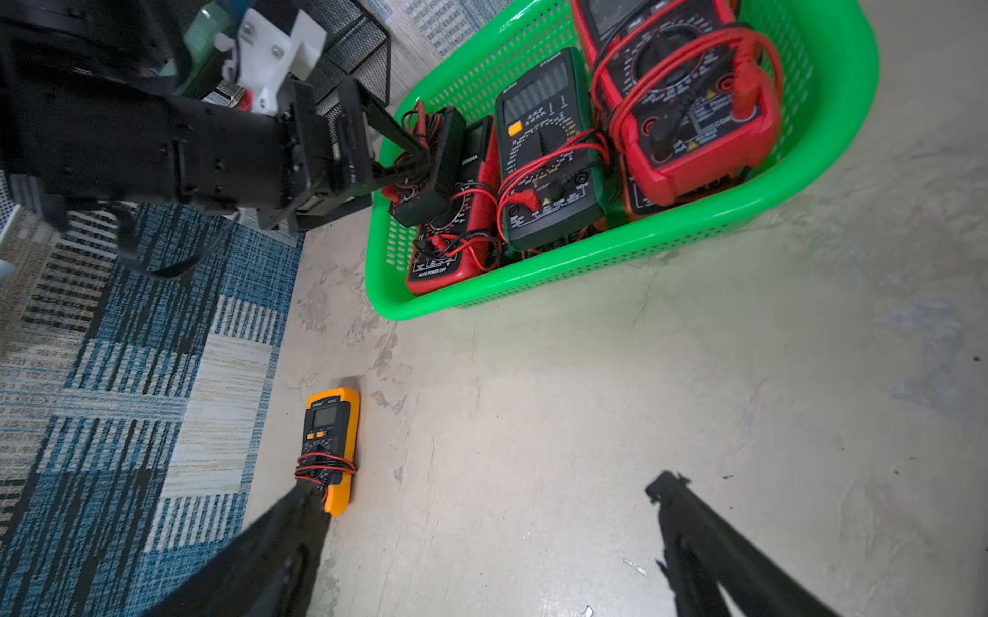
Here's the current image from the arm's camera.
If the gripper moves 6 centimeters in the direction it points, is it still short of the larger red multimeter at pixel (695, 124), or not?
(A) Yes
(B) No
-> (A)
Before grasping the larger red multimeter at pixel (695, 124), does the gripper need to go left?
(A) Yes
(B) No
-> (B)
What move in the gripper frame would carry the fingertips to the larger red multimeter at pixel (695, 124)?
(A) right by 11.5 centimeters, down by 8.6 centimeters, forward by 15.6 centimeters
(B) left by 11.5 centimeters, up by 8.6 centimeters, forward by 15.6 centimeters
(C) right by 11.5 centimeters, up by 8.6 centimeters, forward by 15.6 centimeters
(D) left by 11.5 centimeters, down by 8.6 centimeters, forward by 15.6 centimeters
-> (C)
